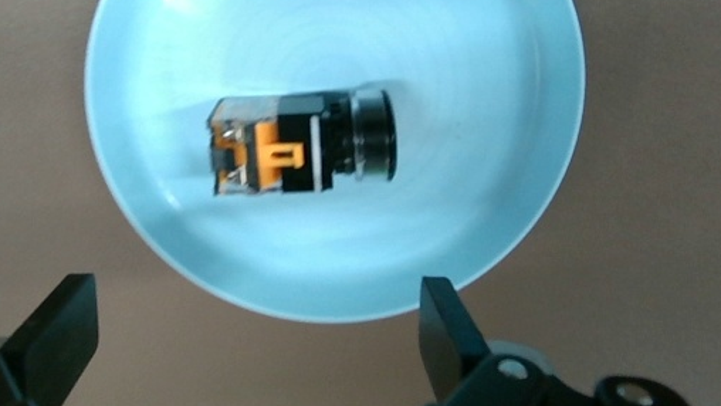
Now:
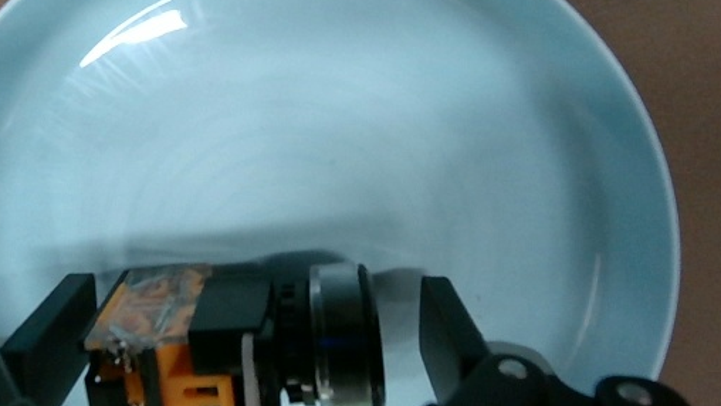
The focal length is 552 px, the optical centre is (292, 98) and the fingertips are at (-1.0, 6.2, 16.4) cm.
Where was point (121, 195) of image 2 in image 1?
[220, 45]
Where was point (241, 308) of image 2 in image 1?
[309, 103]
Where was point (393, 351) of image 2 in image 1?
[402, 148]
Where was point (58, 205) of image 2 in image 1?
[177, 51]
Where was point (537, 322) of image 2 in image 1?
[495, 141]
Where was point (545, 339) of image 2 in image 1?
[500, 151]
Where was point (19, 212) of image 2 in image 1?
[151, 55]
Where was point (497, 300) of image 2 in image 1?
[470, 126]
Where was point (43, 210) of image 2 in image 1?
[167, 55]
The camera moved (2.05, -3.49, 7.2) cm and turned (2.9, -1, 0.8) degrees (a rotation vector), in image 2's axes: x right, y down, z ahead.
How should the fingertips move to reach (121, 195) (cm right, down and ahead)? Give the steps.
Match in image 1: (220, 45)
Lens distortion: small
Without the rotation = (220, 45) rotated by (-2.9, 1, -0.8) degrees = (229, 74)
Shift in y = 74 - 195 = -121 px
Pixels from centre = 74 - 98 = -24 px
Depth = (focal length * move down - pixels from centre * move ahead) / shift = (552 * (-3.49) - (-24) * 7.2) / (-121) = (-1926.48 - (-172.8)) / (-121) = -1753.68 / (-121) = 14.5 cm
Right of the camera = (x - centre x) * depth / focal length = (121 - 292) * 14.5 / 552 = -4.5 cm
Down from the camera = (y - centre y) * depth / focal length = (195 - 98) * 14.5 / 552 = 2.5 cm
From the fingertips = (right, down, depth) - fingertips = (-4.5, 2.5, 14.5) - (-1.0, 6.2, 16.4) = (-3.5, -3.7, -1.9) cm
Would closing now pinch that exact spot? no
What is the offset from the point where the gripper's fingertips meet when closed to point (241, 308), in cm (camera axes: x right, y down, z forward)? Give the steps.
Match in image 1: (309, 103)
Lens distortion: small
Without the rotation = (309, 103) rotated by (-2.9, 1, -0.8) degrees = (319, 131)
Shift in y = 131 - 308 = -177 px
Pixels from centre = 131 - 98 = 33 px
Depth = (focal length * move down - pixels from centre * move ahead) / shift = (552 * (-3.49) - 33 * 7.2) / (-177) = (-1926.48 - 237.6) / (-177) = -2164.08 / (-177) = 12.2 cm
Right of the camera = (x - centre x) * depth / focal length = (241 - 292) * 12.2 / 552 = -1.1 cm
Down from the camera = (y - centre y) * depth / focal length = (308 - 98) * 12.2 / 552 = 4.6 cm
From the fingertips = (right, down, depth) - fingertips = (-1.1, 4.6, 12.2) - (-1.0, 6.2, 16.4) = (-0.1, -1.6, -4.2) cm
Would closing now pinch that exact spot? no
